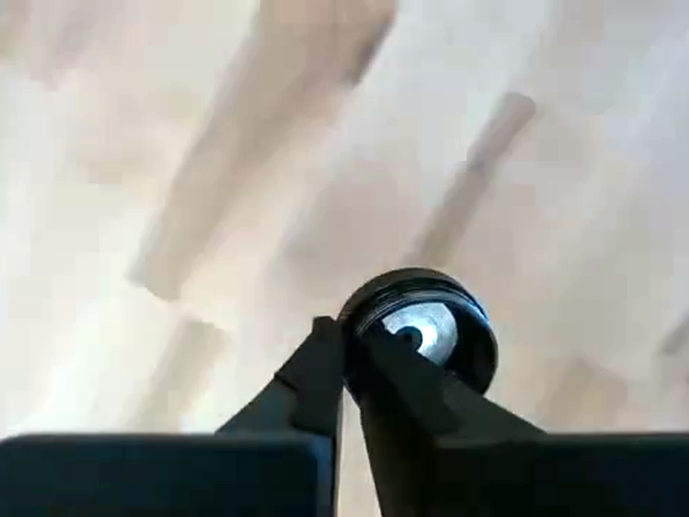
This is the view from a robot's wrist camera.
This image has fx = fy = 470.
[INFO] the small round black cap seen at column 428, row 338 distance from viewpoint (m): 0.11
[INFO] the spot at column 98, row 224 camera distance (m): 0.17
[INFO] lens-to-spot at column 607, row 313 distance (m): 0.16
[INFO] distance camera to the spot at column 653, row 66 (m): 0.15
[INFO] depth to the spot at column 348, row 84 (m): 0.16
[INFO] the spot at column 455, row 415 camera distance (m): 0.06
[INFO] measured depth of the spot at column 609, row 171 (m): 0.15
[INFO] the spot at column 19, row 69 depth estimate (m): 0.16
